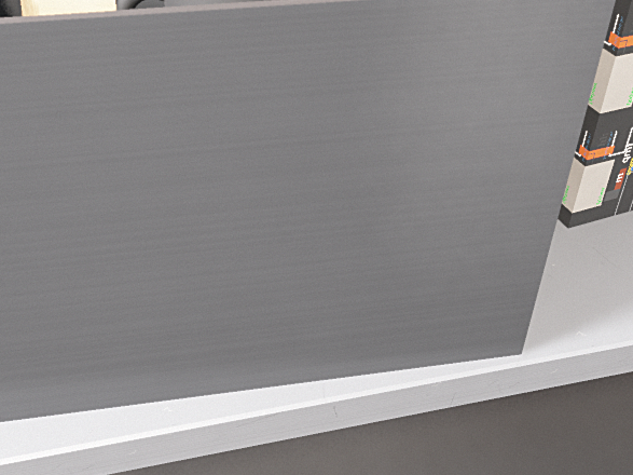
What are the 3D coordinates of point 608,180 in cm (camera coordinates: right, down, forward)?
(19.9, -3.8, 51.8)

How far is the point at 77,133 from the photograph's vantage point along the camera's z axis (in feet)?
1.00

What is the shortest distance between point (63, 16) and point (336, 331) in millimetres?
210

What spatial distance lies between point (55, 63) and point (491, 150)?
0.19 metres

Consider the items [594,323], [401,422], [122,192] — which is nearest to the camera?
[122,192]

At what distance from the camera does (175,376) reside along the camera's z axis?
406mm

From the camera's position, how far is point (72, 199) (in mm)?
324

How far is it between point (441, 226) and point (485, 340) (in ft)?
0.31

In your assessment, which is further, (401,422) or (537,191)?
(401,422)

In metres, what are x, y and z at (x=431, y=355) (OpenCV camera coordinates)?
(0.065, 0.067, 0.431)

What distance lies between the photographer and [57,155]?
310 millimetres

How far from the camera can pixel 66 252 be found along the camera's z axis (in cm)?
34.1

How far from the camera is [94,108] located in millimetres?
299

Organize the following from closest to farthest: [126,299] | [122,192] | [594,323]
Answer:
[122,192]
[126,299]
[594,323]

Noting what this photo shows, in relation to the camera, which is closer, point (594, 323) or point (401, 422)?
point (594, 323)

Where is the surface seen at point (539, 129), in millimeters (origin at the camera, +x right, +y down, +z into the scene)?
(100, -49, 343)

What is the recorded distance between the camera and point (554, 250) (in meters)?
0.52

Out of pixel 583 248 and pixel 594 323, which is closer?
pixel 594 323

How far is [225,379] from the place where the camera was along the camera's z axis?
41.4 cm

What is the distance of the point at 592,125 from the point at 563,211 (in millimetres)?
72

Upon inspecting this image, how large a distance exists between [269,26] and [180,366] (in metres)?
0.19

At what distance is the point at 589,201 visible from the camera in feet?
1.72

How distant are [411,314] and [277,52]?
17.0 cm
